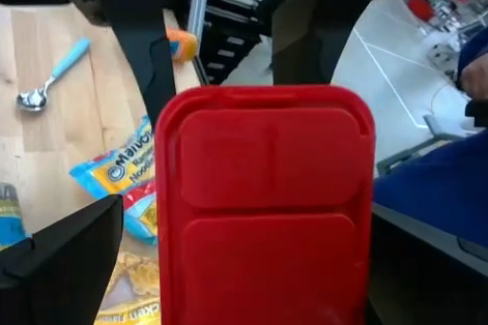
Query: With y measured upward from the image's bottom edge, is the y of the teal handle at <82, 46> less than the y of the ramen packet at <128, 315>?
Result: no
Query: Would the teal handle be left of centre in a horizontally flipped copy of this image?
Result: no
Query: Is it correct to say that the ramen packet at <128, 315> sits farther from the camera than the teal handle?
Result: no
